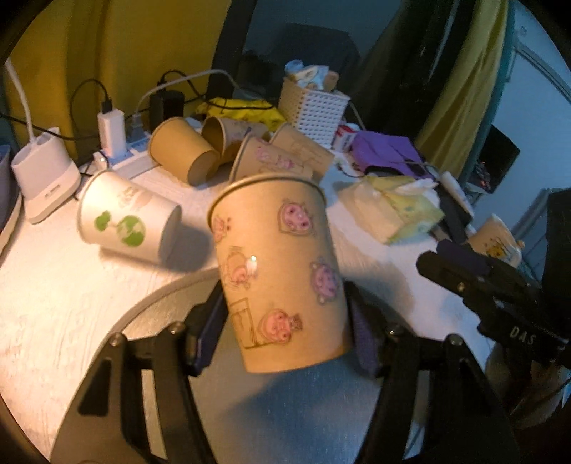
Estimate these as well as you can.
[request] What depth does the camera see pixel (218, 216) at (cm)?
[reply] 10.2
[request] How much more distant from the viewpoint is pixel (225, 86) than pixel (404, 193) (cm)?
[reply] 5.8
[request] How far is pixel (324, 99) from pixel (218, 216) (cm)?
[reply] 32.0
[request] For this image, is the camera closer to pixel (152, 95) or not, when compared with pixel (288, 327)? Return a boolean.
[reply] False
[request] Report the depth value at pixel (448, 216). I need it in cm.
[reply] 32.7
